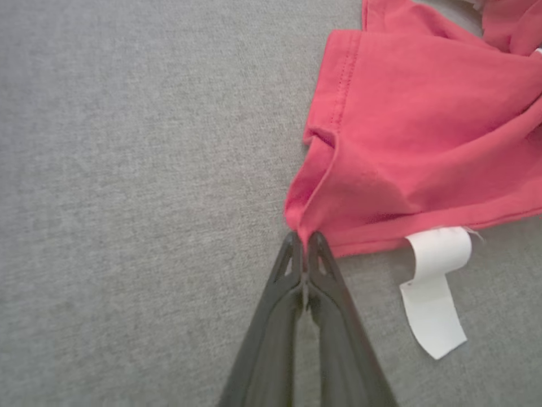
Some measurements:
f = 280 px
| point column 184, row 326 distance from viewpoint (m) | 0.10 |
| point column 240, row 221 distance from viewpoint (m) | 0.12 |
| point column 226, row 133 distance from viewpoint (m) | 0.13 |
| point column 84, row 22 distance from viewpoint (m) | 0.16 |
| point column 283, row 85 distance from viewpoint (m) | 0.16 |
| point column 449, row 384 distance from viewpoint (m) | 0.10 |
